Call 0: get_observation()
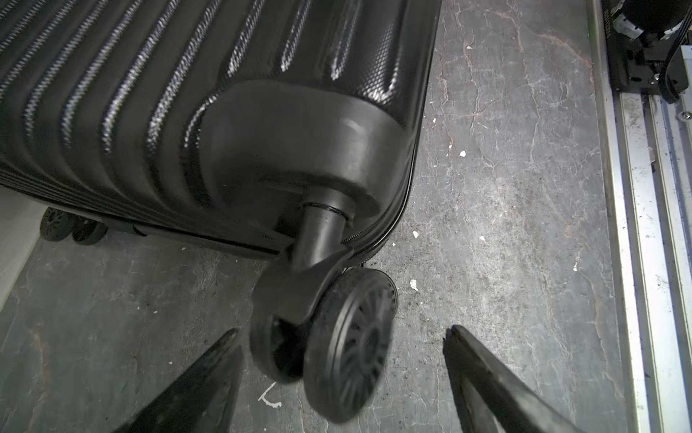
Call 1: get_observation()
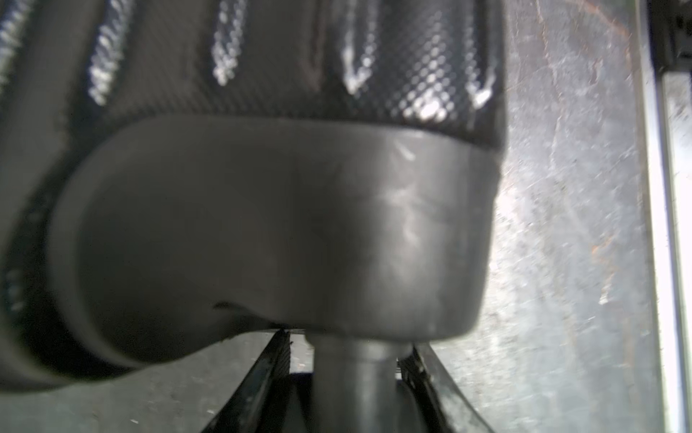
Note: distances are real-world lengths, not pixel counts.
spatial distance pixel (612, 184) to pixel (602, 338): 130 mm
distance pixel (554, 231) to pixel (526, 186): 45 mm
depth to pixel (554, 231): 225 mm
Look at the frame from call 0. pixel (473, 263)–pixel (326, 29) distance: 256 mm
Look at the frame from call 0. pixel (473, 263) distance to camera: 263 mm
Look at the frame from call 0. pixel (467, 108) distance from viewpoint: 315 mm
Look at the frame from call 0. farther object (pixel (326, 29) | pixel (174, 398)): pixel (326, 29)
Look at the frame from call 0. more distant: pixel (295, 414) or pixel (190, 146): pixel (295, 414)
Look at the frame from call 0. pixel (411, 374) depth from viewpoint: 242 mm
